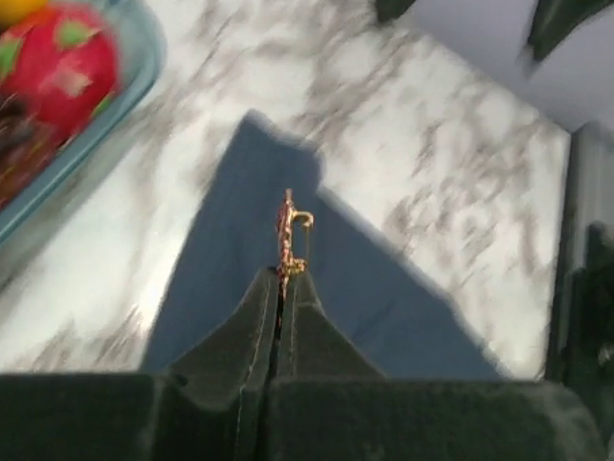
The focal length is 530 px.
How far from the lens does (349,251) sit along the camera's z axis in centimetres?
50.2

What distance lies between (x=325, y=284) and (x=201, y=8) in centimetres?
33.5

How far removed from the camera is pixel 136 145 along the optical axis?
46.7 centimetres

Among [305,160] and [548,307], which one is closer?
[305,160]

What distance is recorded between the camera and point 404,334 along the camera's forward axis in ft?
1.591

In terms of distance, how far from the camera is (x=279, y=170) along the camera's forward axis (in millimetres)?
506

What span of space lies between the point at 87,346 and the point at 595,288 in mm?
547

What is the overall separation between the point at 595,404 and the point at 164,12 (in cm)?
60.4

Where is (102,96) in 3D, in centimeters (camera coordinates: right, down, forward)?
(-15.5, -10.1, 39.8)

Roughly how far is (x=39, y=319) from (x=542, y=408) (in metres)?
0.401

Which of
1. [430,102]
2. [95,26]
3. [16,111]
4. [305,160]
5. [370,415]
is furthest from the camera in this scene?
[430,102]

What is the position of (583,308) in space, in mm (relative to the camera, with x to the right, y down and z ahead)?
(311, 87, 594)

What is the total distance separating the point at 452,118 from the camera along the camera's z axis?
0.664 m

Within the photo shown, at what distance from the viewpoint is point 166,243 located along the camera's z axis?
43.8 cm

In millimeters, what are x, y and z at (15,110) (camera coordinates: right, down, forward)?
(-195, -80, 351)

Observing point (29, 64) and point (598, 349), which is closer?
point (29, 64)

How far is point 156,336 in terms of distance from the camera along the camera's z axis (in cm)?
39.9

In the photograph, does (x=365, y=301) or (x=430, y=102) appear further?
(x=430, y=102)

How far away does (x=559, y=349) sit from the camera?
56.2cm

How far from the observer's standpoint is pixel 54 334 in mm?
375

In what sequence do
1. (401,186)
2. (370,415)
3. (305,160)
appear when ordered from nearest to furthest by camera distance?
(370,415)
(305,160)
(401,186)

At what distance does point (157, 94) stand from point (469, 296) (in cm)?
36.8

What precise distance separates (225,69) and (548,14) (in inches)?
17.73
